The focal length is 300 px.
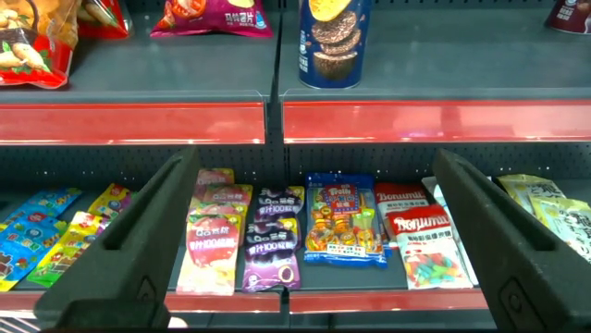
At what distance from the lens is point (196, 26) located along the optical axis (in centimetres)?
40.7

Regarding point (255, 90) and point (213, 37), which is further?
point (213, 37)

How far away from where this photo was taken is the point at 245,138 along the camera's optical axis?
0.29 metres

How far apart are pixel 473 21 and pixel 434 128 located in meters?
0.28

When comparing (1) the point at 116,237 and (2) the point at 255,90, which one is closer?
(1) the point at 116,237

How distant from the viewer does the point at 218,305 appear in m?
0.56

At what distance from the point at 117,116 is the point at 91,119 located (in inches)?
1.10

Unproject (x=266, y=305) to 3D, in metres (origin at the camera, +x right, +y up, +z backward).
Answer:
(-0.054, -0.264, -0.563)

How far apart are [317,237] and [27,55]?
0.51 m

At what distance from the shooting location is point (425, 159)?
0.72m

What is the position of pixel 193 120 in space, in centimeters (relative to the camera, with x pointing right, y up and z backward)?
(-9.6, 4.3, -28.4)

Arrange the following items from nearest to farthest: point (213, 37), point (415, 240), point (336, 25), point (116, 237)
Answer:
point (116, 237) → point (336, 25) → point (213, 37) → point (415, 240)

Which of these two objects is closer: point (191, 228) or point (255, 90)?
point (255, 90)

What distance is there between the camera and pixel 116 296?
0.209 feet

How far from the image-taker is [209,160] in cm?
71.5

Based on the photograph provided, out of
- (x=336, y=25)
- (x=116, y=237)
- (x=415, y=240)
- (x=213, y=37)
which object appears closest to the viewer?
(x=116, y=237)

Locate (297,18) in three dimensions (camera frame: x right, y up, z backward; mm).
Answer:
(3, 229, -470)

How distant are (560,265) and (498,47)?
1.270 ft

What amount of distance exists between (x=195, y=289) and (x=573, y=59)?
0.65 metres

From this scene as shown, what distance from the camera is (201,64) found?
0.34 m

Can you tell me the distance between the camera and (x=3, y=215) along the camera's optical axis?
70.7 cm

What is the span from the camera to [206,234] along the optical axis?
0.61 meters

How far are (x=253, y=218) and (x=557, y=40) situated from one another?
1.912 ft
